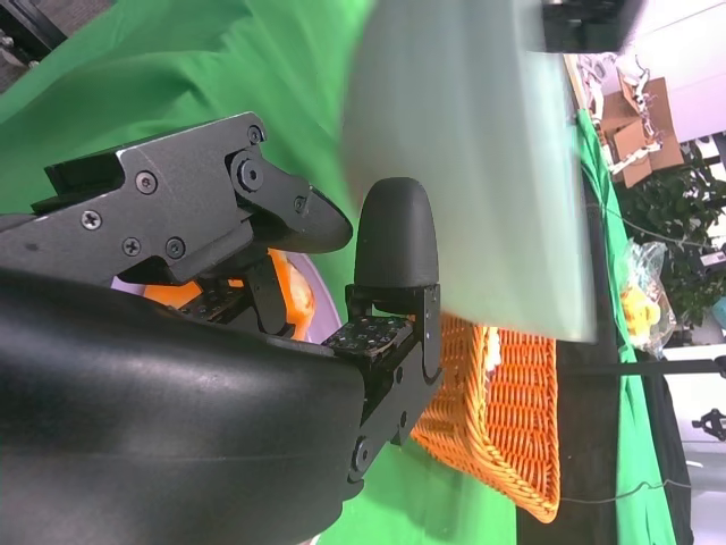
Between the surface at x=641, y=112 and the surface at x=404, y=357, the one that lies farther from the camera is the surface at x=641, y=112.
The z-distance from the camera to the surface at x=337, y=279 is 32 centimeters.
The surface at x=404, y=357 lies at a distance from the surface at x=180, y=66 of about 21 centimeters.
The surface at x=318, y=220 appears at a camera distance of 15 centimeters.
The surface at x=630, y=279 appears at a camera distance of 100 centimeters.
